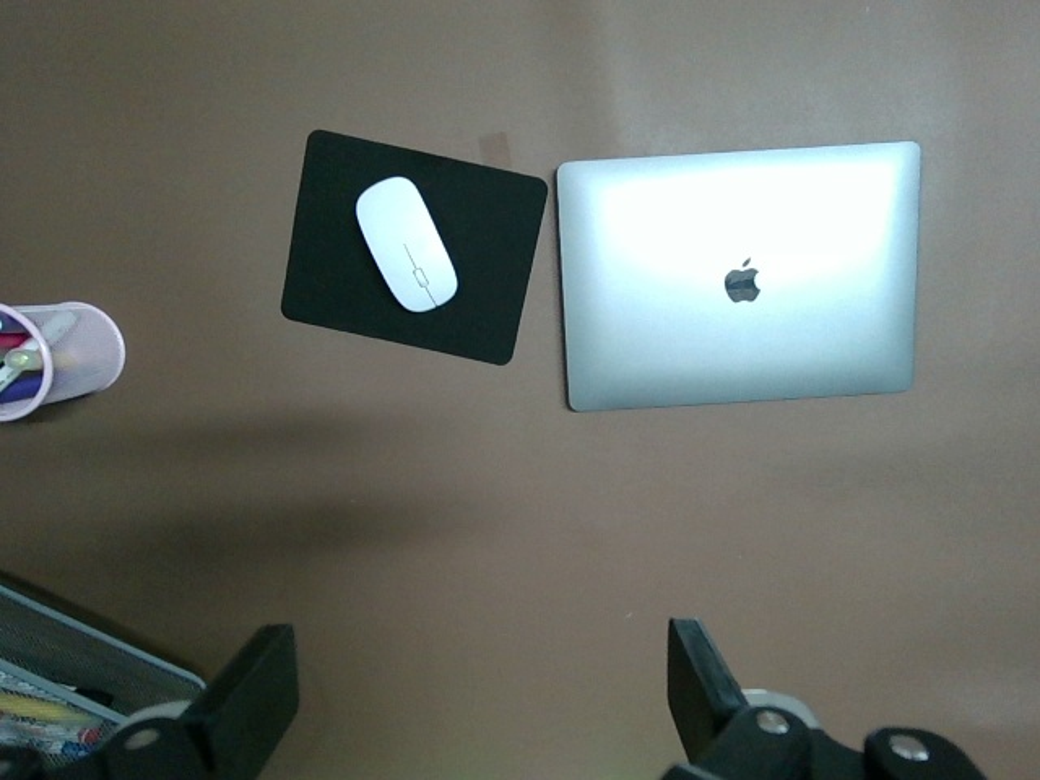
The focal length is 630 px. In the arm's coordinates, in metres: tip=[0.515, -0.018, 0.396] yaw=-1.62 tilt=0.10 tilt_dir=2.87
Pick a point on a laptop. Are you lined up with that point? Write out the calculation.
Laptop: at (732, 277)
Going straight down, the gripper lands at: (523, 384)
Error right in the image ≈ 0.180 m
Error up in the image ≈ 0.091 m
Image right, in the arm's axes = (cos(yaw), sin(yaw)) = (cos(-1.62), sin(-1.62)) = (-0.049, -0.999)
Image up, in the arm's axes = (-sin(yaw), cos(yaw)) = (0.999, -0.049)
Move = error right × image right + error up × image up = 0.180 × (-0.049, -0.999) + 0.091 × (0.999, -0.049) = (0.082, -0.184) m
Goal = tip + move = (0.515, -0.018) + (0.082, -0.184) = (0.597, -0.202) m
Length of the move = √(0.082² + (-0.184)²) = 0.201 m
Lined up (within 0.02 m)? 0.201 ≥ 0.02, so no
